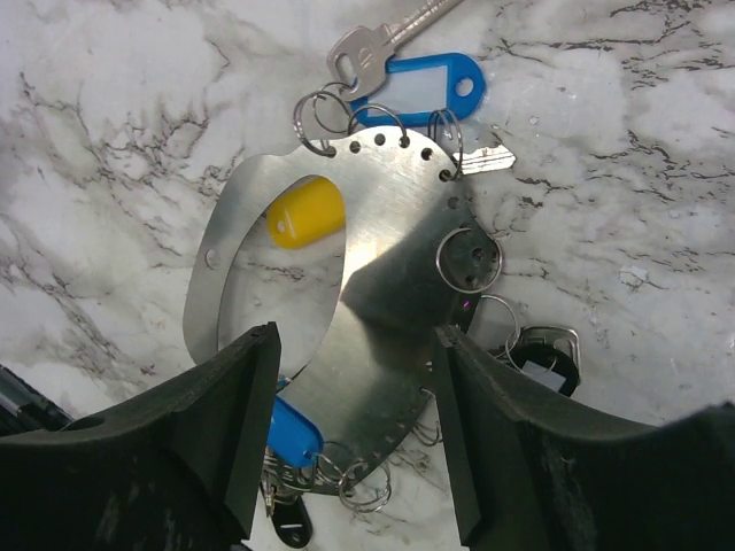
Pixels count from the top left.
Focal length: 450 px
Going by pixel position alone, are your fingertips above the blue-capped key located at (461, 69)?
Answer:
No.
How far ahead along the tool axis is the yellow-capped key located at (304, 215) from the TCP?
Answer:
5.7 centimeters.
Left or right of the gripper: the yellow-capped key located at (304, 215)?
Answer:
Left.
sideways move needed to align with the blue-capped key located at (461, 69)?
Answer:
3.6 centimeters to the right.
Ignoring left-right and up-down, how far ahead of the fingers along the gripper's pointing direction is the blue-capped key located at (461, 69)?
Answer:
6.5 centimeters.
